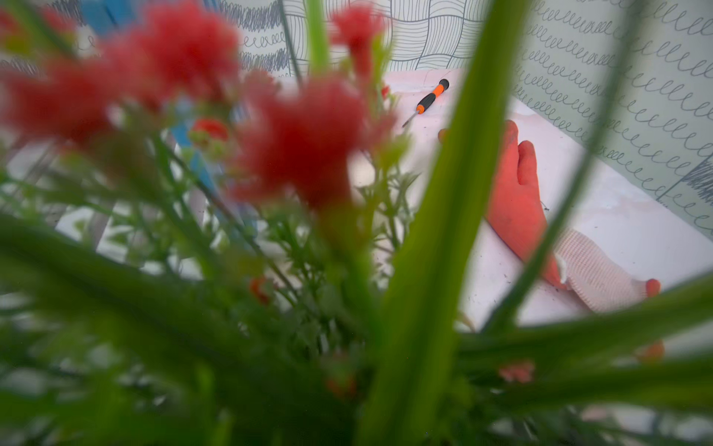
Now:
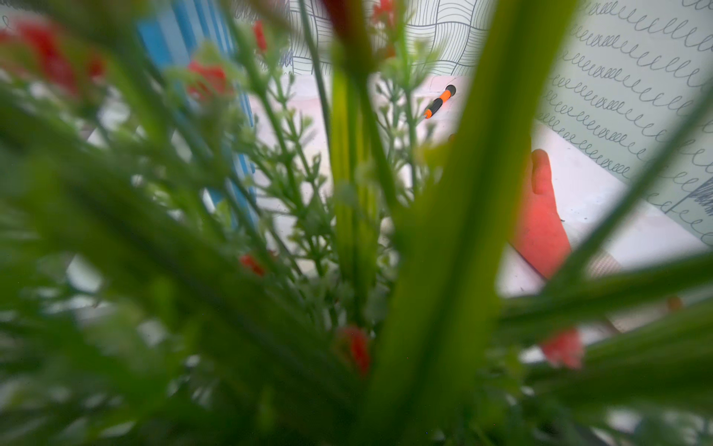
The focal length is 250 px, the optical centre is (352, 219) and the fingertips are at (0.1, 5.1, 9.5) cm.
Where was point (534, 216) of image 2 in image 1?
[517, 206]
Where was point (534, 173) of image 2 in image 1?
[520, 164]
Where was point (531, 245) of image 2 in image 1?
[513, 233]
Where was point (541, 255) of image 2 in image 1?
[522, 242]
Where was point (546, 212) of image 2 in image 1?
[528, 202]
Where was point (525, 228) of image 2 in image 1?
[508, 218]
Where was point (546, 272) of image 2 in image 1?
[525, 256]
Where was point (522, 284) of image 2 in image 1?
[504, 270]
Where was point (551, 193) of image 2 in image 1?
[535, 184]
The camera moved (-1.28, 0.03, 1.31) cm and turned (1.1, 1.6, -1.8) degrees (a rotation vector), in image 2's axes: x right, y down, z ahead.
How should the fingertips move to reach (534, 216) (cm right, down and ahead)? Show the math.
Match in image 1: (517, 206)
Lens distortion: small
Without the rotation = (517, 206) rotated by (-1.1, -1.6, 1.8) degrees = (507, 216)
Disparity in x = 507 − 534 = -27 px
Pixels from centre = 507 − 352 = 155 px
Depth = (focal length × move right − pixels from centre × move ahead) ÷ disparity = (250 × (-1.28) − 155 × 1.31) ÷ (-27) = (-320 − 203.05) ÷ (-27) = -523.05 ÷ (-27) = 19.4 cm
Right of the camera = (x − centre x) × depth ÷ focal length = (534 − 352) × 19.4 ÷ 250 = 14.1 cm
Down from the camera = (y − centre y) × depth ÷ focal length = (216 − 219) × 19.4 ÷ 250 = -0.2 cm
From the fingertips = (right, down, depth) − fingertips = (14.1, -0.2, 19.4) − (0.1, 5.1, 9.5) = (14.0, -5.3, 9.9) cm
Would the fingertips close on that exact spot? no
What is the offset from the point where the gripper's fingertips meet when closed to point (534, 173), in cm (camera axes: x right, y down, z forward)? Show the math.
Match in image 1: (520, 164)
Lens distortion: small
Without the rotation = (520, 164) rotated by (-1.1, -1.6, 1.8) degrees = (511, 175)
Disparity in x = 511 − 534 = -23 px
Pixels from centre = 511 − 352 = 159 px
Depth = (focal length × move right − pixels from centre × move ahead) ÷ disparity = (250 × (-1.28) − 159 × 1.31) ÷ (-23) = (-320 − 208.29) ÷ (-23) = -528.29 ÷ (-23) = 23.0 cm
Right of the camera ≈ 16.8 cm
Down from the camera ≈ -4.0 cm
From the fingertips = (right, down, depth) − fingertips = (16.8, -4.0, 23.0) − (0.1, 5.1, 9.5) = (16.7, -9.1, 13.5) cm
Would the fingertips close on that exact spot? no
